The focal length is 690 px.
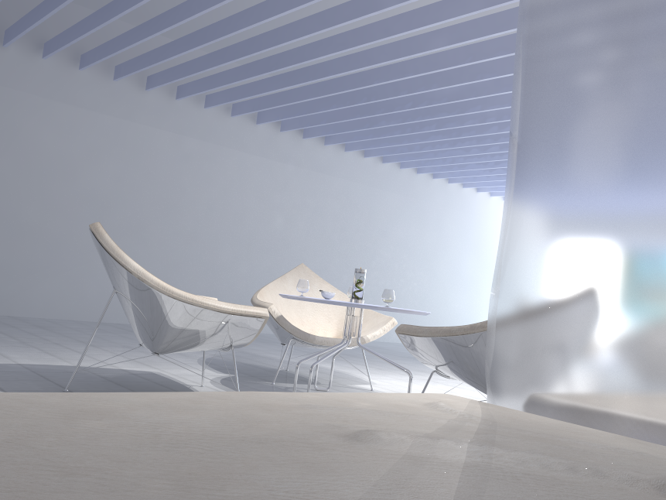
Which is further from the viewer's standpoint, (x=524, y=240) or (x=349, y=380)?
(x=349, y=380)

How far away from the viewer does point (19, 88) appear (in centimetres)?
647

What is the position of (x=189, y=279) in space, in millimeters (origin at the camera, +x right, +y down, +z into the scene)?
(-1599, 332, 7648)

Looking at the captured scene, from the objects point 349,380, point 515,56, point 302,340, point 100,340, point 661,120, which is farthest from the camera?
point 100,340

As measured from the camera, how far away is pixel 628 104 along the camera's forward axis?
51.3 inches

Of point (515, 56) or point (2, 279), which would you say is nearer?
point (515, 56)

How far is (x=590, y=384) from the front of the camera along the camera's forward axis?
49.2 inches

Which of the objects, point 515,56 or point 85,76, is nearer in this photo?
point 515,56

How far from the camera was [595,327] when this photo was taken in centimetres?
127

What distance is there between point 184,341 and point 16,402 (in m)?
2.24

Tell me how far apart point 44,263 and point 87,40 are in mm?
2241

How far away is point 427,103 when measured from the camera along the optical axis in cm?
654

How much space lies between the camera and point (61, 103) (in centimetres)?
672

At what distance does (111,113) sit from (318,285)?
3536 millimetres

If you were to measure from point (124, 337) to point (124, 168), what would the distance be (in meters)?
2.17

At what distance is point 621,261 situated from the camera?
4.10 ft

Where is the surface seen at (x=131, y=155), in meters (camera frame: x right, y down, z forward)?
(-2.09, -0.99, 7.18)

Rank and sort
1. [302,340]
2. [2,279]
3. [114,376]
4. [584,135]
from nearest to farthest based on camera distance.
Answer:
[584,135], [114,376], [302,340], [2,279]

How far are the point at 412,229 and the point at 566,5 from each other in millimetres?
8534

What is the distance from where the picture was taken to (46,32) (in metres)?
6.61

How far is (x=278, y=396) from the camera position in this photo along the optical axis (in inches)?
39.9

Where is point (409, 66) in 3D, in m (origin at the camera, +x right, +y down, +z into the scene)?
(0.64, -1.53, 5.77)

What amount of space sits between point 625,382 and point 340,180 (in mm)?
7901
